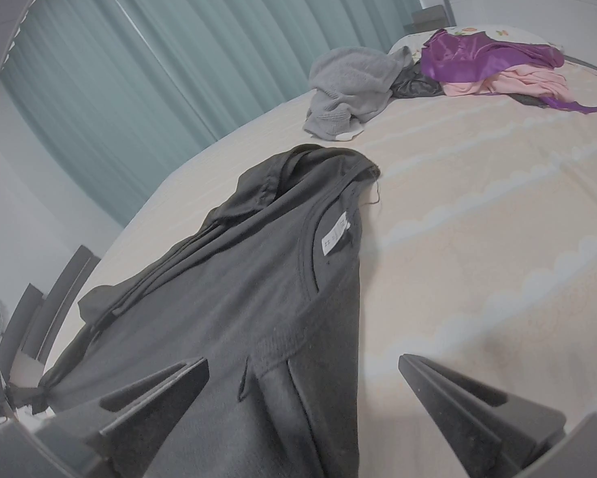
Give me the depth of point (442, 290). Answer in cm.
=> Roughly 9.9 cm
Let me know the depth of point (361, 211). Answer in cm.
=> Roughly 17.1 cm
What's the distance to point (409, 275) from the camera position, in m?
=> Roughly 0.115 m
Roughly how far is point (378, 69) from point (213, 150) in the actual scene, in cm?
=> Roughly 83.4 cm
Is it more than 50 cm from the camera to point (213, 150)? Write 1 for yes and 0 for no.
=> 1
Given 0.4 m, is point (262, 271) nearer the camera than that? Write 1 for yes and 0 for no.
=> 1
